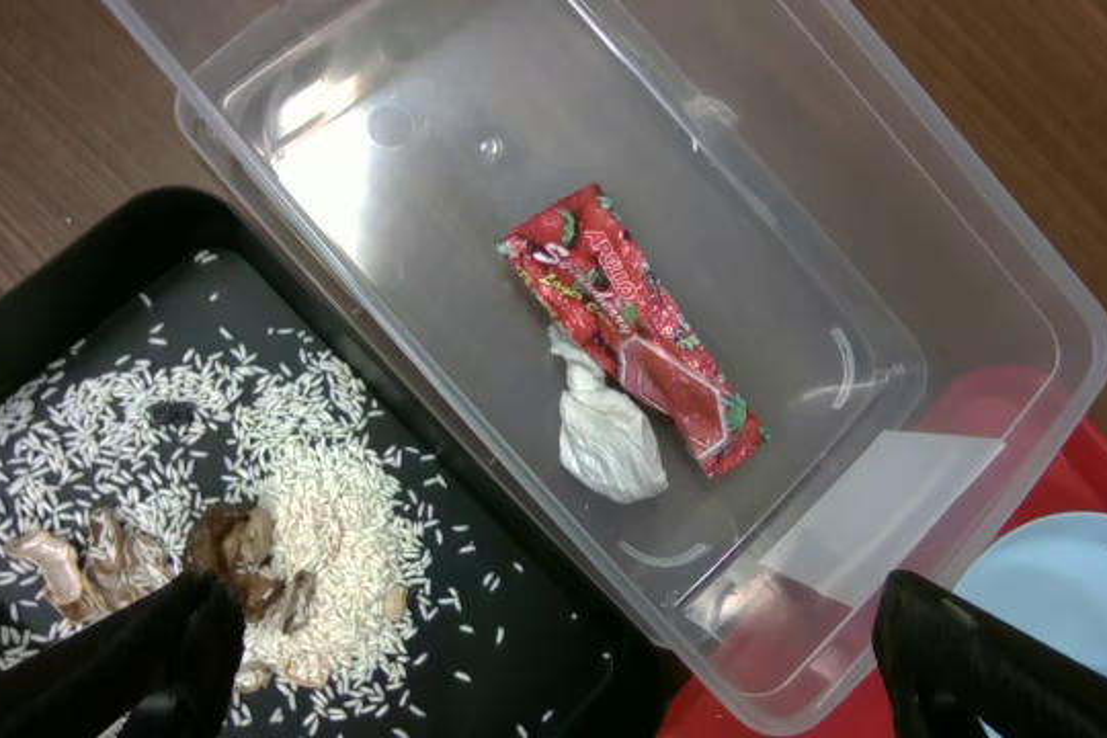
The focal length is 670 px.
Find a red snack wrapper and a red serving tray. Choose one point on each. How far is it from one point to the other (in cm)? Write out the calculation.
Red snack wrapper: pixel (572, 253), depth ≈ 28.0 cm
Red serving tray: pixel (1093, 480), depth ≈ 32.8 cm
Offset in the image plane ≈ 28.0 cm
Depth offset = 32.8 - 28.0 = 4.8 cm
Straight-line distance = √(offset in the image plane² + depth offset²) = √(28.0² + 4.8²) = 28.4 cm
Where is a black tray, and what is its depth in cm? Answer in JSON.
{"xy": [568, 667], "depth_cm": 27.6}
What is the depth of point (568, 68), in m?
0.31
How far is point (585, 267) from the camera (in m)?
0.28
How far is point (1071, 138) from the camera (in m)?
0.36
